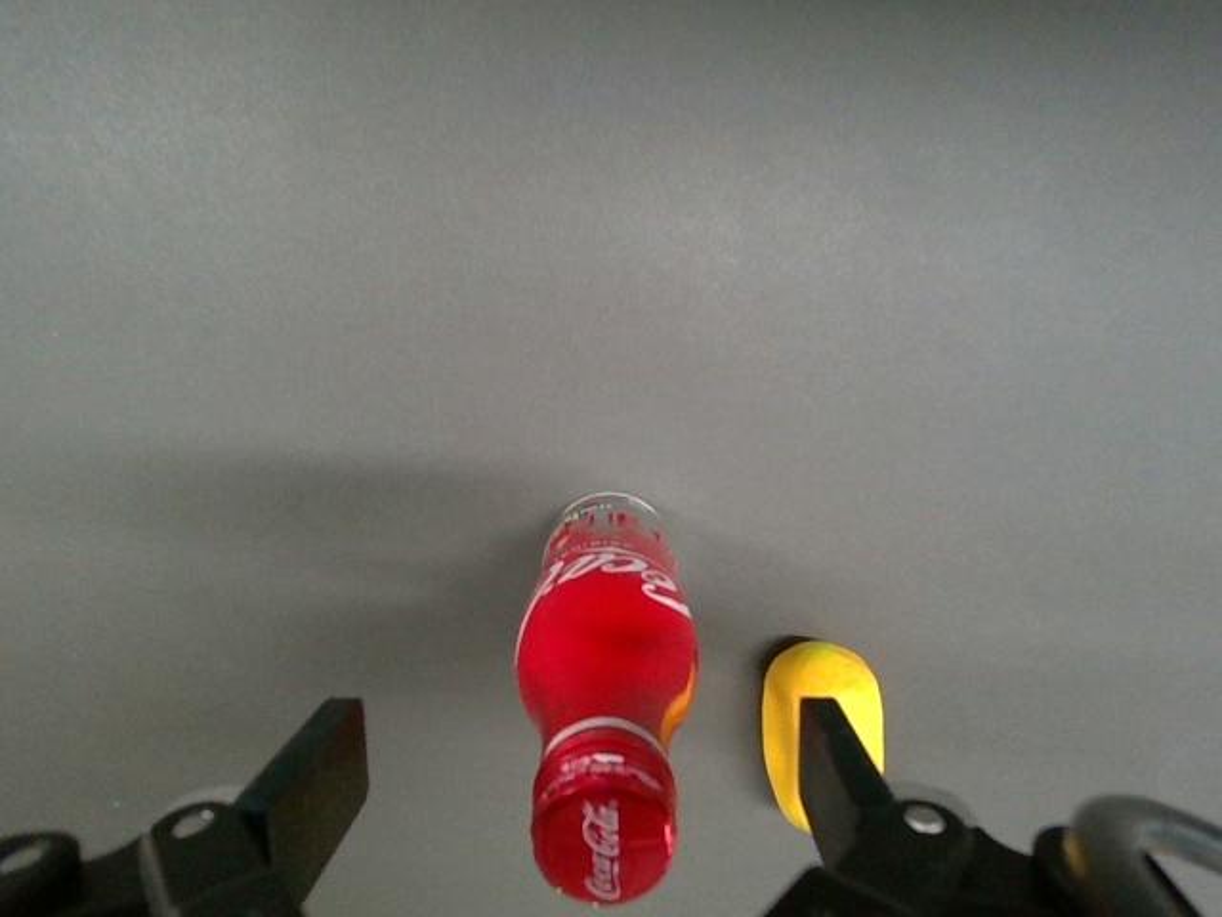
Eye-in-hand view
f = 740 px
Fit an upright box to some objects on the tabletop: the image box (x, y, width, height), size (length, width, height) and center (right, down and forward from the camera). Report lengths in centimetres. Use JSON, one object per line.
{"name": "red coca-cola bottle", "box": [517, 493, 180, 411], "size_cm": [4.1, 3.9, 18.3], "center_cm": [-0.1, 4.1, 21.6]}

